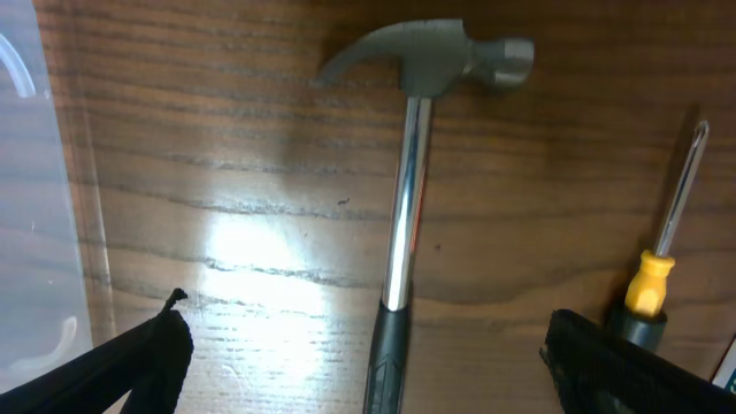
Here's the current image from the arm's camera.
Suppose the image is mirrored across its vertical midline. Is the screwdriver located at (637, 322) then left or right of centre? left
Wedging a spacer between the screwdriver located at (637, 322) and the hammer located at (443, 56), should it be placed just left or right of the screwdriver located at (637, 322) in the image? left
If you slide a sheet of paper down over the printed photo from its top edge, which of the hammer located at (443, 56) or the screwdriver located at (637, 322) gets hidden first? the hammer
